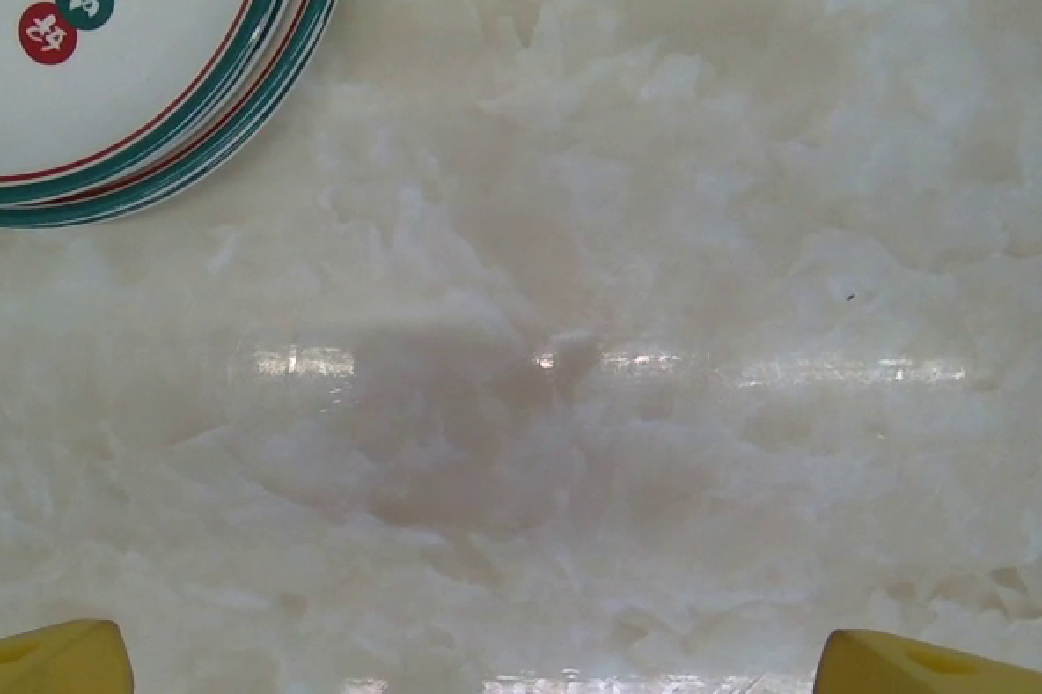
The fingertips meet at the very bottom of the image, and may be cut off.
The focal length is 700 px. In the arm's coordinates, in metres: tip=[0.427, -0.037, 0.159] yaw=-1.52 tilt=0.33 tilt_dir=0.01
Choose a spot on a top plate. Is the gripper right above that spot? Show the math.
Top plate: at (46, 76)
Going straight down, the gripper lands at: (465, 455)
Error right in the picture ≈ -0.120 m
Error up in the picture ≈ 0.114 m
Picture right, in the arm's axes = (cos(yaw), sin(yaw)) = (cos(-1.52), sin(-1.52)) = (0.051, -0.999)
Picture up, in the arm's axes = (-sin(yaw), cos(yaw)) = (0.999, 0.051)
Move = error right × picture right + error up × picture up = -0.120 × (0.051, -0.999) + 0.114 × (0.999, 0.051) = (0.108, 0.126) m
Target = tip + move = (0.427, -0.037) + (0.108, 0.126) = (0.535, 0.089) m
Distance to move = √(0.108² + 0.126²) = 0.166 m
Lined up (within 0.02 m)? 0.166 ≥ 0.02, so no
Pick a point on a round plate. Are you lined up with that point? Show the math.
Round plate: at (139, 191)
Going straight down, the gripper lands at: (465, 455)
Error right in the picture ≈ -0.094 m
Error up in the picture ≈ 0.082 m
Picture right, in the arm's axes = (cos(yaw), sin(yaw)) = (cos(-1.52), sin(-1.52)) = (0.051, -0.999)
Picture up, in the arm's axes = (-sin(yaw), cos(yaw)) = (0.999, 0.051)
Move = error right × picture right + error up × picture up = -0.094 × (0.051, -0.999) + 0.082 × (0.999, 0.051) = (0.077, 0.098) m
Target = tip + move = (0.427, -0.037) + (0.077, 0.098) = (0.504, 0.061) m
Distance to move = √(0.077² + 0.098²) = 0.125 m
Lined up (within 0.02 m)? 0.125 ≥ 0.02, so no
